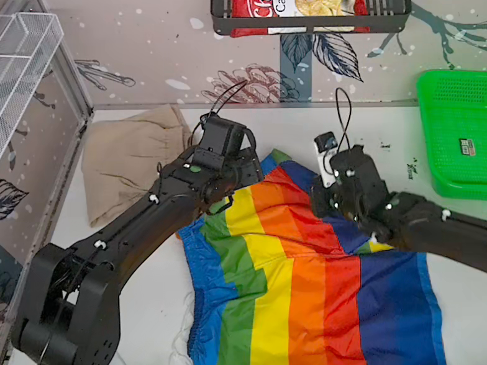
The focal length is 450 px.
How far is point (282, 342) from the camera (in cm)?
82.4
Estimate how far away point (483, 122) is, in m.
1.216
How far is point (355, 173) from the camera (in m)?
0.684
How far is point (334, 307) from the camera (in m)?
0.868
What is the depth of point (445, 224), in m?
0.592
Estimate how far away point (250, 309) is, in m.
0.854
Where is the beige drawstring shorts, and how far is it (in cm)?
(134, 144), 111.3 cm
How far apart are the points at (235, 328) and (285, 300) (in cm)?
10.8
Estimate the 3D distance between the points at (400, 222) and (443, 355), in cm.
34.9
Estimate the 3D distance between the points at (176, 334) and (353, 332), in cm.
33.2
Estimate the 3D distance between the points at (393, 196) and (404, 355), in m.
0.316
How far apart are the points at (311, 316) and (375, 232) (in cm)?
29.2
